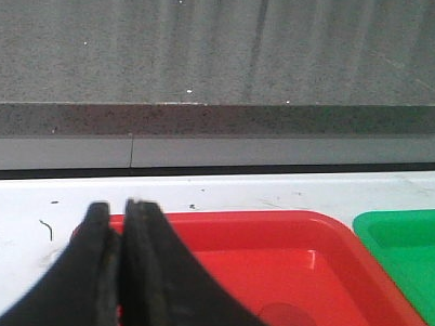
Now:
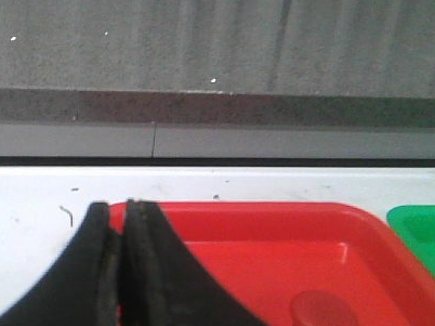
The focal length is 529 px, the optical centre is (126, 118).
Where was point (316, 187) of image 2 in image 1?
[288, 194]
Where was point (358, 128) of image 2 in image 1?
[328, 136]
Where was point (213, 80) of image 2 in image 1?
[189, 91]
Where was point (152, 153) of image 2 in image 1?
[129, 164]
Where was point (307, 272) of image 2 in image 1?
[278, 280]
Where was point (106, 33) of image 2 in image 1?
[85, 42]
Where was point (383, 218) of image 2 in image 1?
[349, 225]
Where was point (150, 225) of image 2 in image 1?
on the gripper
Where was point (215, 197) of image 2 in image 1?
[191, 207]
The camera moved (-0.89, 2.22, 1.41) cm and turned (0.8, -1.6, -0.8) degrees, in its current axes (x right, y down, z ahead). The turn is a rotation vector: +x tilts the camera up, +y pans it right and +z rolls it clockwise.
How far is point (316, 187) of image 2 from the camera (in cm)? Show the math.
Match in image 1: (288, 194)
Lens distortion: small
With the camera's turn undone = (288, 194) rotated by (-0.8, 1.6, 0.8) degrees = (304, 205)
Shift in y = 205 − 187 = 18 px
Pixels from centre = 205 − 118 = 87 px
Depth = (focal length × move down − pixels from centre × move ahead) / shift = (529 × 2.22 − 87 × 1.41) / 18 = (1174.38 − 122.67) / 18 = 1051.71 / 18 = 58.4 cm
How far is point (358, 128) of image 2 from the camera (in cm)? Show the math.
Match in image 1: (328, 136)
Lens distortion: small
With the camera's turn undone = (328, 136) rotated by (-0.8, 1.6, 0.8) degrees = (345, 147)
Shift in y = 147 − 128 = 19 px
Pixels from centre = 147 − 118 = 29 px
Depth = (focal length × move down − pixels from centre × move ahead) / shift = (529 × 2.22 − 29 × 1.41) / 19 = (1174.38 − 40.89) / 19 = 1133.49 / 19 = 59.7 cm
